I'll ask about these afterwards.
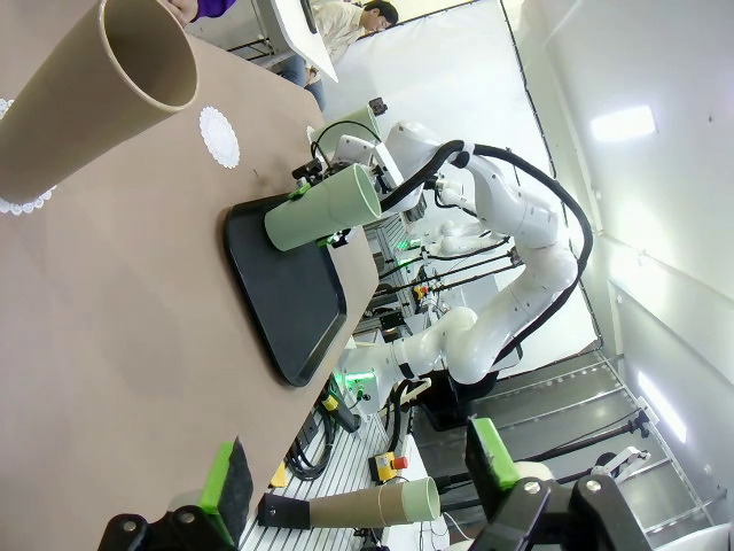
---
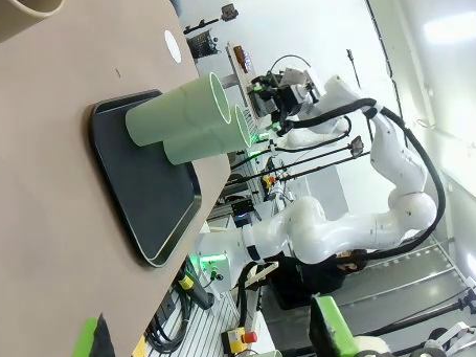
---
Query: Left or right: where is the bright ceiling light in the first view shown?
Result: right
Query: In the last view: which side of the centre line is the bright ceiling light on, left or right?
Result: right
